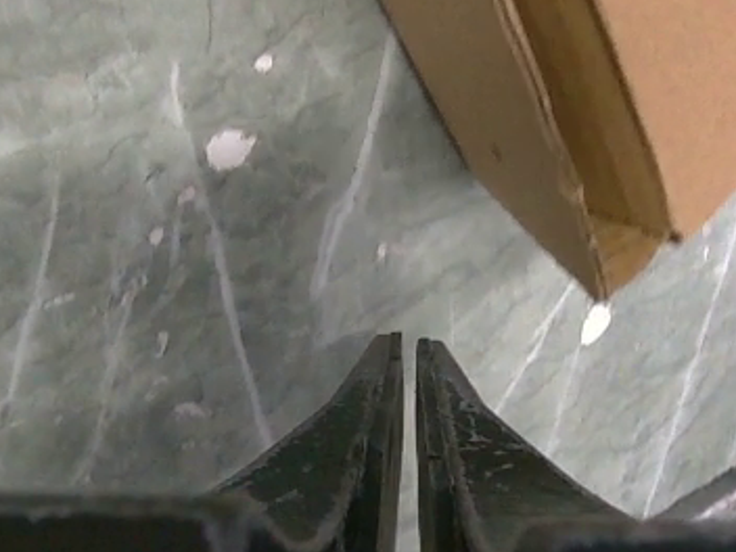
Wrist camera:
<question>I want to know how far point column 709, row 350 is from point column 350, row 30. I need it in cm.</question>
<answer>around 15 centimeters</answer>
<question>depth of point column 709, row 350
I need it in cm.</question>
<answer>around 23 centimeters</answer>
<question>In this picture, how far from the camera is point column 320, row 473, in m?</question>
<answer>around 0.09 meters</answer>
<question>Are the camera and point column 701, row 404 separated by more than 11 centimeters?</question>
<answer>yes</answer>
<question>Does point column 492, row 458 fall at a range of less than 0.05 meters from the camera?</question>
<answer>no</answer>
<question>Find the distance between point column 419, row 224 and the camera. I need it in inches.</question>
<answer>around 6 inches</answer>
